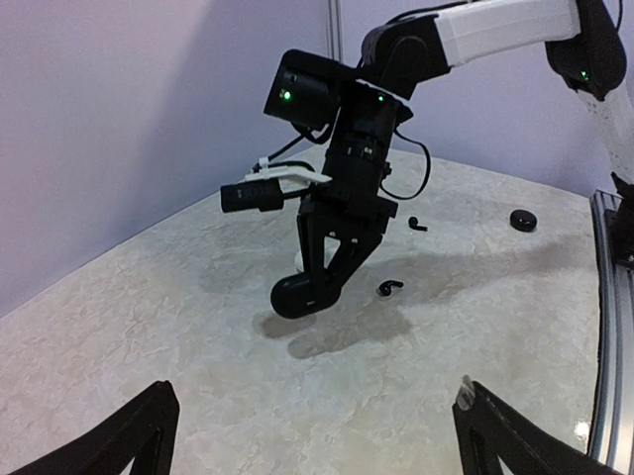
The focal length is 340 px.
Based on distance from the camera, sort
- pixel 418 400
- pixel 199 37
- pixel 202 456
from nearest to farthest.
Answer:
pixel 202 456, pixel 418 400, pixel 199 37

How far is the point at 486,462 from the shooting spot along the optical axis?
7.5 centimetres

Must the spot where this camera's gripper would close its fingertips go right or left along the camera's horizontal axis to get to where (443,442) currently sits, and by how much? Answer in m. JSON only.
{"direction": "right", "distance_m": 0.108}

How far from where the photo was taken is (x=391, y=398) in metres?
0.276

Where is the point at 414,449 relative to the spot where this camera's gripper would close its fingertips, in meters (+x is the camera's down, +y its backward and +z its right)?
(0.127, -0.137, 0.082)

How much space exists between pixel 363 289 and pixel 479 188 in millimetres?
386

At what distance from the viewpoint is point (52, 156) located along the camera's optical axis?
41.3 cm

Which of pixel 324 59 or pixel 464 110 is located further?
pixel 464 110

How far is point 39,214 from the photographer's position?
1.372 feet

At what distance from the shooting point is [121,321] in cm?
37.5

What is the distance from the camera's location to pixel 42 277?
44.2 cm

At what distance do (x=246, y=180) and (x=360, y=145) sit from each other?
104mm

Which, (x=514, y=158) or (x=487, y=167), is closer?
(x=514, y=158)

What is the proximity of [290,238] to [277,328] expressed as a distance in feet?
0.587

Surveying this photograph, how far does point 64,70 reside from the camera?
1.262ft

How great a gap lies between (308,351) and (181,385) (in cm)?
13.6

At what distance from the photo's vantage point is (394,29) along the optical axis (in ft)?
0.828

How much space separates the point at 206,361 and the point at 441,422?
0.781 ft

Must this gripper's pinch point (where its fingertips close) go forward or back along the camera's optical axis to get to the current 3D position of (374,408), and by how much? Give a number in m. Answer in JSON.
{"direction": "forward", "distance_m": 0.177}

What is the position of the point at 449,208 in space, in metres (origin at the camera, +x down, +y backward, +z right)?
(-0.042, -0.561, 0.237)

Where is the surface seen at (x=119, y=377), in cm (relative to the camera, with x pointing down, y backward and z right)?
(15.8, -30.1, -21.2)

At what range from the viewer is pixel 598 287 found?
35.7 centimetres

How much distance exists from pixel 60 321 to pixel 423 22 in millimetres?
562

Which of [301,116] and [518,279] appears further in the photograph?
[518,279]

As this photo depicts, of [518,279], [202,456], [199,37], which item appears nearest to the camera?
[202,456]

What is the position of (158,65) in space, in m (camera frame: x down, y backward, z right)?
(-0.300, -0.512, -0.279)

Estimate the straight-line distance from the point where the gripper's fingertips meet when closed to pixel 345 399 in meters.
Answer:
0.214
